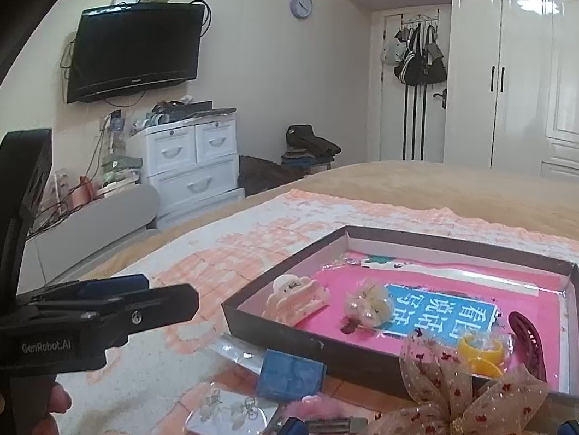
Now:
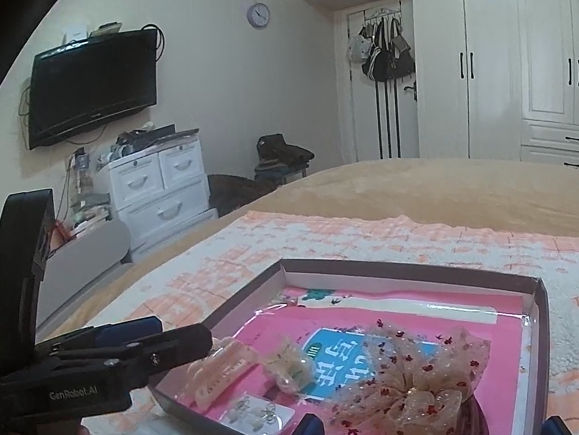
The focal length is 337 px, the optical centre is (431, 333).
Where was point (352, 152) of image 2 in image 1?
[377, 152]
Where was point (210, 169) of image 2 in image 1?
[241, 150]
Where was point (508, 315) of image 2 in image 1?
[548, 291]
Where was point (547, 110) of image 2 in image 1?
[570, 131]
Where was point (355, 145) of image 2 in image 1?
[381, 145]
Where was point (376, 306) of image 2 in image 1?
[435, 273]
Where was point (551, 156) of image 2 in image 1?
[570, 176]
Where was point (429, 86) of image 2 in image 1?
[459, 95]
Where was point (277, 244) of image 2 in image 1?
[328, 219]
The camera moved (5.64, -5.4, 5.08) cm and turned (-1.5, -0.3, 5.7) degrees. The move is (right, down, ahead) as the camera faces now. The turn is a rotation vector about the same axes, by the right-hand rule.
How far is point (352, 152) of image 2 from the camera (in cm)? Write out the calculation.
Match in image 1: (377, 152)
Lens distortion: too large to triangulate
Depth: about 302.3 cm
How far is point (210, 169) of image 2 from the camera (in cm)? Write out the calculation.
Match in image 1: (241, 150)
Lens distortion: too large to triangulate
Depth: about 159.4 cm
